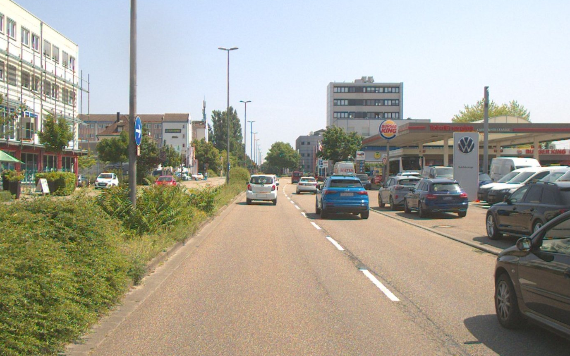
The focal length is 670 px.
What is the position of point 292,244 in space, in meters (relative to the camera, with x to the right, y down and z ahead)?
(0.17, 1.49, 15.70)

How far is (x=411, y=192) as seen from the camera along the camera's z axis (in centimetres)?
2843

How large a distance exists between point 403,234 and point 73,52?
56.5 metres

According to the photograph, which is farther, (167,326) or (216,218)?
(216,218)

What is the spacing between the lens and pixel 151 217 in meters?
13.8

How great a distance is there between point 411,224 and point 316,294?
1532 centimetres

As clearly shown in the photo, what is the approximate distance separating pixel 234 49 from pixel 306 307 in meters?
42.1

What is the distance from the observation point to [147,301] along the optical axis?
8343mm

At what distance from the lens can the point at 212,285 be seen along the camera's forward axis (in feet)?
31.7

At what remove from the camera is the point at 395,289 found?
9727 mm

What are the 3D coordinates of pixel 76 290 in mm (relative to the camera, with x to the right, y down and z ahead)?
(-1836, 943, 5822)

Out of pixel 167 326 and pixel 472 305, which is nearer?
pixel 167 326

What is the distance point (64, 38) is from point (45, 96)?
8149mm

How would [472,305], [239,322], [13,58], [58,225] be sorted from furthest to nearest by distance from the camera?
1. [13,58]
2. [472,305]
3. [239,322]
4. [58,225]

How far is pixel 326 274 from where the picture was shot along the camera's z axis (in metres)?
11.0

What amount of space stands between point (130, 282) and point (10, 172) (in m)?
42.1

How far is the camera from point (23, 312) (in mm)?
4724

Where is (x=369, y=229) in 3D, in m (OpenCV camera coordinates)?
(2.62, 1.51, 20.78)

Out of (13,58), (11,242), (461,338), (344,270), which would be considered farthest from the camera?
(13,58)

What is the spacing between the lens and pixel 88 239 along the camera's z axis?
6601 millimetres

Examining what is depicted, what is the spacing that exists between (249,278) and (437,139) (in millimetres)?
67390

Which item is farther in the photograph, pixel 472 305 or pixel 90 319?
pixel 472 305

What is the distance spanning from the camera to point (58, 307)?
527 centimetres
